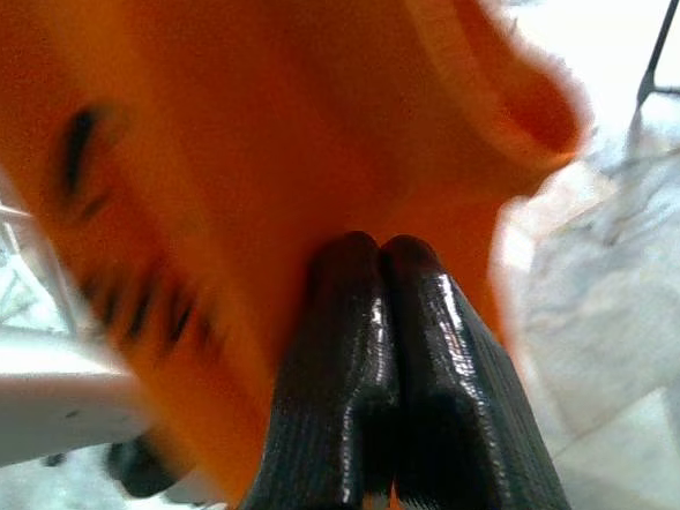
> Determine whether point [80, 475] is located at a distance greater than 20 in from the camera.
Yes
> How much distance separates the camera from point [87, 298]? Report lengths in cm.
10.1 cm
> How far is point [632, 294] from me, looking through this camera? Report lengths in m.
0.770 m
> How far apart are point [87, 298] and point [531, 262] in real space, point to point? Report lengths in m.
0.858 m
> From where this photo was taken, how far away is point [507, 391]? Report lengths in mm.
60 mm
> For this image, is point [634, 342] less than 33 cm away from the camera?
No
